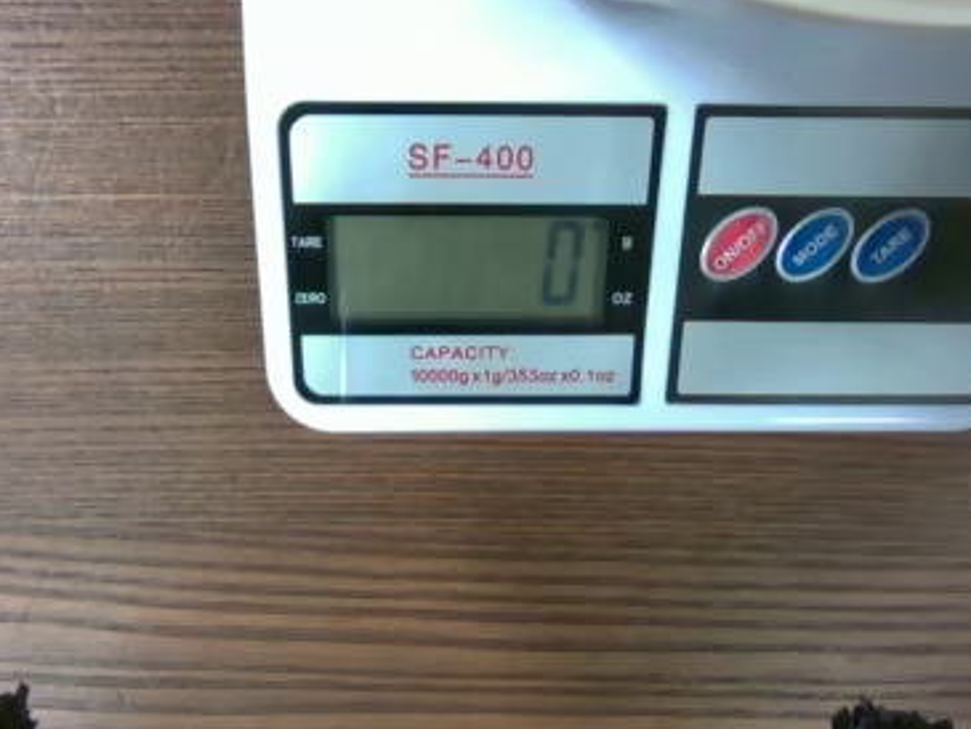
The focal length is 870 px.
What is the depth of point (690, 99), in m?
0.151
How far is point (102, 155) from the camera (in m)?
0.173
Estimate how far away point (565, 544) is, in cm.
19.7
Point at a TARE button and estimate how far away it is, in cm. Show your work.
Location: (892, 246)
Edge pixels: (858, 281), (924, 215)
Size in pixels = sqrt((924 - 858)**2 + (281 - 215)**2) = 93 px
Actual size ~ 1.6 cm
Distance from the camera = focal length * actual size / size in pixels = 870 * 1.6 / 93 = 15.0 cm
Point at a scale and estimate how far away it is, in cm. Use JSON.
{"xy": [637, 216], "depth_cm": 15.8}
